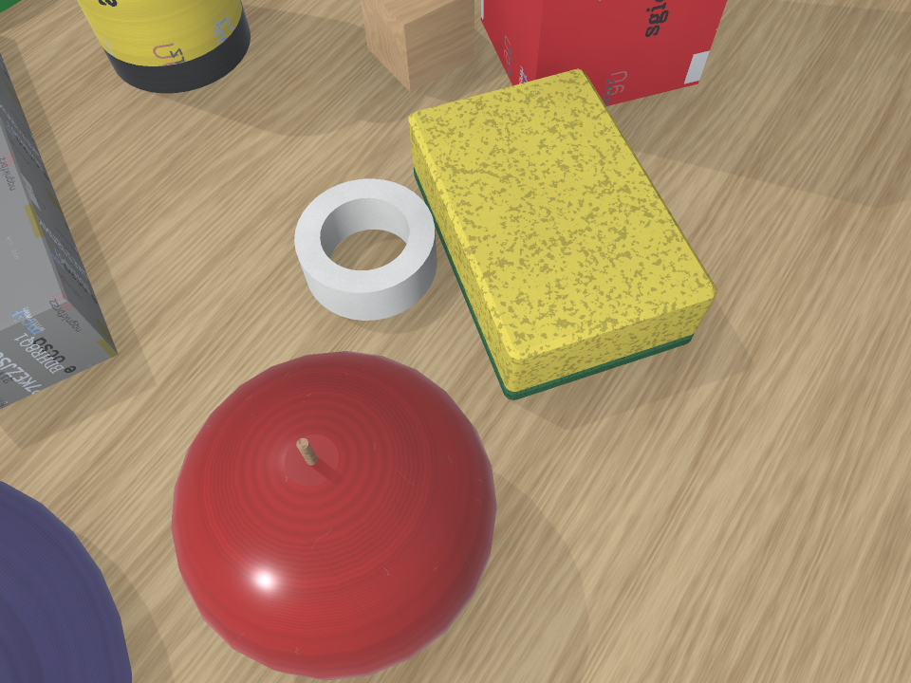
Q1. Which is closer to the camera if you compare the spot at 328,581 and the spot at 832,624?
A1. The nearer one is the spot at 328,581.

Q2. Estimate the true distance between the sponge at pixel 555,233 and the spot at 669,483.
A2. It's about 8.9 centimeters.

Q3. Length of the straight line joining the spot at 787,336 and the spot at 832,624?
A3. They're about 9.7 centimeters apart.

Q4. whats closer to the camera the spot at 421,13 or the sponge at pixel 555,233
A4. That's the sponge at pixel 555,233.

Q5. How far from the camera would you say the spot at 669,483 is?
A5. I'd estimate 23.6 centimeters.

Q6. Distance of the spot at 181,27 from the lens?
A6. Looks like 29.8 centimeters.

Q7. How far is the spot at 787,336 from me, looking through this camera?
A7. It's about 26.0 centimeters away.

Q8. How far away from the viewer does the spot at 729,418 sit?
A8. Close to 24.6 centimeters.

